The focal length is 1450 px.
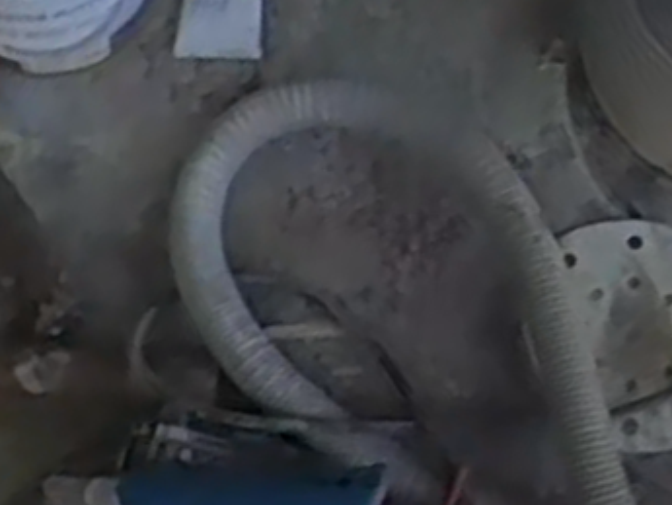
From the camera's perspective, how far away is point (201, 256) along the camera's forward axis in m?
0.87

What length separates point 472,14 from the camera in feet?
3.25

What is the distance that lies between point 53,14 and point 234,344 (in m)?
0.23

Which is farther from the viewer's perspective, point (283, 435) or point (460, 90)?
point (460, 90)

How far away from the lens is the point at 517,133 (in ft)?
3.16

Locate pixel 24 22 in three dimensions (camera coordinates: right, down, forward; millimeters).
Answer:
(-193, -143, 896)

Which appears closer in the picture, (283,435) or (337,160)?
(283,435)

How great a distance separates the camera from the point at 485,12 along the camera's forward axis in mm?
992

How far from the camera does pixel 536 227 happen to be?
0.85 meters

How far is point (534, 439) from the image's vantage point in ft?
2.86

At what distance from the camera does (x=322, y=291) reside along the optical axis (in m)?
0.91

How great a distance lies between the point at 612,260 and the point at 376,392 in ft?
0.57

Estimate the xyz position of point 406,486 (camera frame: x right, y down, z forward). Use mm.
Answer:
(41, 135, 852)

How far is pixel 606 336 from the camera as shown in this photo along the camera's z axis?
902mm

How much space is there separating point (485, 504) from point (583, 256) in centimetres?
17.4

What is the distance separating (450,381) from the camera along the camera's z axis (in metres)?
0.88

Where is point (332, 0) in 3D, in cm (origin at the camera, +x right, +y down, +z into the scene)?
(-0.3, -17.4, 99.2)

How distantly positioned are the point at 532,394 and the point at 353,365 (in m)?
0.11

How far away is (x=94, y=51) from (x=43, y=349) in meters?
0.20

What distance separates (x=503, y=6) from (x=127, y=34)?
25.9 centimetres

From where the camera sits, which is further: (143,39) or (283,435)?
(143,39)
